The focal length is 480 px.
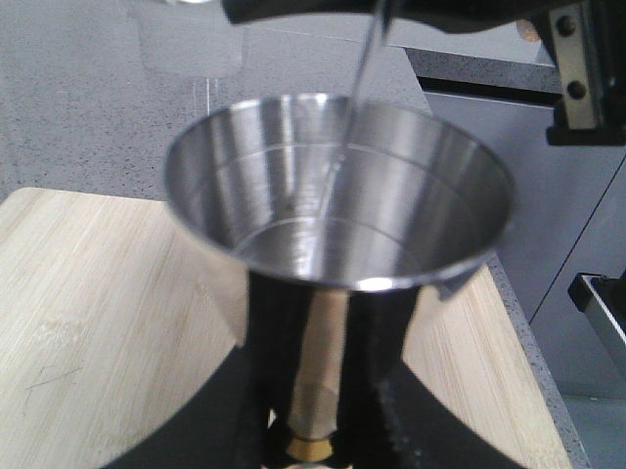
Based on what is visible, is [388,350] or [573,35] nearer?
[388,350]

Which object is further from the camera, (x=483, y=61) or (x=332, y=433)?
(x=483, y=61)

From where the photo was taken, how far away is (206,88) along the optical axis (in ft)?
1.581

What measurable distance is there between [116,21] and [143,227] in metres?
0.457

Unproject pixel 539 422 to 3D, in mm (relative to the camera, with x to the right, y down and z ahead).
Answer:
(97, 89, 210)

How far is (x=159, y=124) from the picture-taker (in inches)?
15.98

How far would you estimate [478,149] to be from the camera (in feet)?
0.332

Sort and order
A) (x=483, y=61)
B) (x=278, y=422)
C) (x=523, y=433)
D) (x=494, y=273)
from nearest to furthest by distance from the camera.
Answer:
(x=278, y=422), (x=523, y=433), (x=494, y=273), (x=483, y=61)

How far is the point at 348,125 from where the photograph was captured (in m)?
0.120

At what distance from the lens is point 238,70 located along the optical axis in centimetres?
53.3

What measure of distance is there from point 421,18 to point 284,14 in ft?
0.110

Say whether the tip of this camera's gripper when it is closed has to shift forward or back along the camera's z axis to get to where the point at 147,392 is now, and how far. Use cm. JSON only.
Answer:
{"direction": "forward", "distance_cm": 7.5}

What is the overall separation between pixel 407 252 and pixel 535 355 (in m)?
0.181

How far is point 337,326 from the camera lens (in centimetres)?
6.4

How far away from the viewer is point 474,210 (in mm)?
103

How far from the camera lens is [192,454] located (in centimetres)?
6.2

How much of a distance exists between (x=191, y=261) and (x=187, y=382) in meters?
0.073

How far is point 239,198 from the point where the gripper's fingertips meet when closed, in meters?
0.041

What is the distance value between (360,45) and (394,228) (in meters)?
0.592

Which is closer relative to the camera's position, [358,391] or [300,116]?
[358,391]

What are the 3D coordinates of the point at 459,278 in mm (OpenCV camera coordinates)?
(23, 10, 75)

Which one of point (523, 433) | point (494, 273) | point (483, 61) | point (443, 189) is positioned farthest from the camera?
point (483, 61)

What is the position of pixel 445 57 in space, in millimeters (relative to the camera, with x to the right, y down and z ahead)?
(191, -229, 701)

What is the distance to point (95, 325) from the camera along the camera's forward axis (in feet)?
0.704

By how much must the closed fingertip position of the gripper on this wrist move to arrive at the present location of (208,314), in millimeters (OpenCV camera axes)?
(-49, 13, 110)

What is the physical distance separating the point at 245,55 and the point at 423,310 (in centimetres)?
55.8

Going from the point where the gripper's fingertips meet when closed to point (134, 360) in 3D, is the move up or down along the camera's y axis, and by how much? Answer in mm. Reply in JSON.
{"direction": "down", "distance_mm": 27}
